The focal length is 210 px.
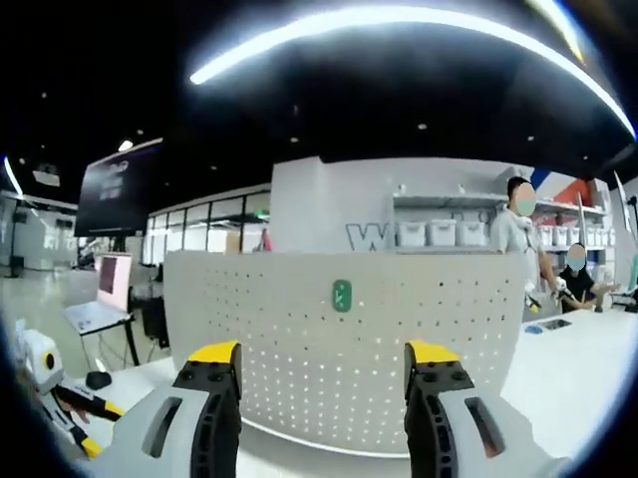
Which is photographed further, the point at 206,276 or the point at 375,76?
the point at 375,76

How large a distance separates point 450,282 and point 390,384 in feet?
0.540

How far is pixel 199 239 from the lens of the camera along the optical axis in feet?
13.881

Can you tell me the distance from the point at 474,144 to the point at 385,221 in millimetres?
1771

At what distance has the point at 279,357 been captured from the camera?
0.297m

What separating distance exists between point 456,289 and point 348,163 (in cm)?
292.9

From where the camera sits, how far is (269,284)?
12.19 inches

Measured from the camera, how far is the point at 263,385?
30.5cm

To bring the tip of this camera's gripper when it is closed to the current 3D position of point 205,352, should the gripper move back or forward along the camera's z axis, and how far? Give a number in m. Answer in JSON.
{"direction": "back", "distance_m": 0.047}

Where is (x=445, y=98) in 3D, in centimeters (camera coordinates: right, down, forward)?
(134.3, -163.1, 159.3)

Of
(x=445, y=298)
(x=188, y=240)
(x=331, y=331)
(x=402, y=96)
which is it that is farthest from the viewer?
(x=188, y=240)

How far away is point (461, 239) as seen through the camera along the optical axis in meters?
1.794

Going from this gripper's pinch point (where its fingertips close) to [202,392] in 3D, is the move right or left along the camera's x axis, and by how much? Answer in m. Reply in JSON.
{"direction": "left", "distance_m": 0.053}

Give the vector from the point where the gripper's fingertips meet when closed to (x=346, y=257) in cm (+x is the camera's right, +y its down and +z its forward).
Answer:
(2.0, -4.1, 14.8)

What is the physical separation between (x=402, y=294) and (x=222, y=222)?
14.494 ft

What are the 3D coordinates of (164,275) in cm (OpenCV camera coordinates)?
(-38.9, 7.1, 41.2)

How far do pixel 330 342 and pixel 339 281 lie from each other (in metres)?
0.088

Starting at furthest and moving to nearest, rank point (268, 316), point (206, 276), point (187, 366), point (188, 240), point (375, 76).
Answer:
point (188, 240) → point (375, 76) → point (206, 276) → point (268, 316) → point (187, 366)

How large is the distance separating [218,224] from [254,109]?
107.42 inches

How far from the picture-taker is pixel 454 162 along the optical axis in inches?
92.89

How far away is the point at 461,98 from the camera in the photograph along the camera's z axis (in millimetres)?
1505

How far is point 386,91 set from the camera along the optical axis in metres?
1.723

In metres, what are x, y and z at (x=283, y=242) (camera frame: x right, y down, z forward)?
(-0.532, -0.055, 2.859)

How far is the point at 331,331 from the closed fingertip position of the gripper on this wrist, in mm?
159

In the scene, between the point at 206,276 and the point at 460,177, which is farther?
the point at 460,177

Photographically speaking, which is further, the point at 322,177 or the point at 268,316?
the point at 322,177

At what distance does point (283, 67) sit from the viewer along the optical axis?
1.510 metres
